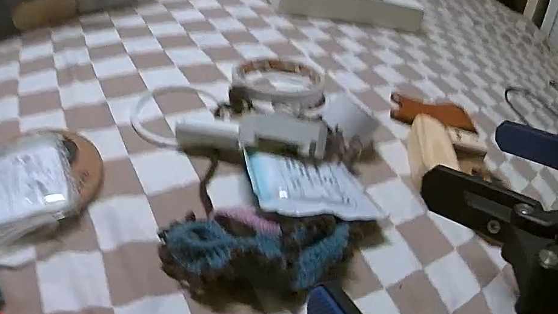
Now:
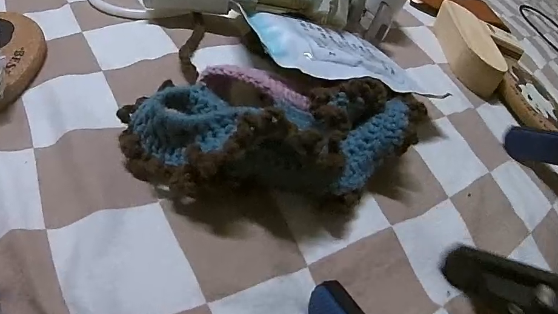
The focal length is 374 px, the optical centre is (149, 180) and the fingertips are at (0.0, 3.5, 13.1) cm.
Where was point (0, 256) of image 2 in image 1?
out of view
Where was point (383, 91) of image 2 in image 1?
[333, 222]
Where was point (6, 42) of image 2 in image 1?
[74, 163]
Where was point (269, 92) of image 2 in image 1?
[254, 227]
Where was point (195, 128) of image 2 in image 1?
[207, 250]
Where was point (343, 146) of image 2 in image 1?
[299, 260]
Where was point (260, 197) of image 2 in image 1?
[245, 290]
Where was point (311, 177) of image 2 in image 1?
[276, 281]
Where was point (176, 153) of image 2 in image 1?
[194, 264]
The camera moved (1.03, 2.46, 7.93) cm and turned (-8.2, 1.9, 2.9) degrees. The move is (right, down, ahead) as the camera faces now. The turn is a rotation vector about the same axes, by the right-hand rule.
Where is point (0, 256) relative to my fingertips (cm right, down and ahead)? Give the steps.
In image 1: out of view, so can't triangulate
Depth ≈ 11.3 cm
Right of the camera ≈ -4.8 cm
Down from the camera ≈ 2.5 cm
From the fingertips = (right, down, depth) - fingertips = (-4.8, 2.5, 11.3) - (0.0, 3.5, 13.1) = (-4.8, -1.0, -1.8) cm
Is that point where the fingertips would close? maybe
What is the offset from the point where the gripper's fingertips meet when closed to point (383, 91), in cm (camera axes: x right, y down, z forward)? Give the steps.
In image 1: (333, 222)
Lens distortion: too large to triangulate
Depth ≈ 11.8 cm
Right of the camera ≈ 8.9 cm
Down from the camera ≈ -3.3 cm
From the fingertips = (right, down, depth) - fingertips = (8.9, -3.3, 11.8) - (0.0, 3.5, 13.1) = (8.9, -6.8, -1.3) cm
Is that point where the fingertips would close? no
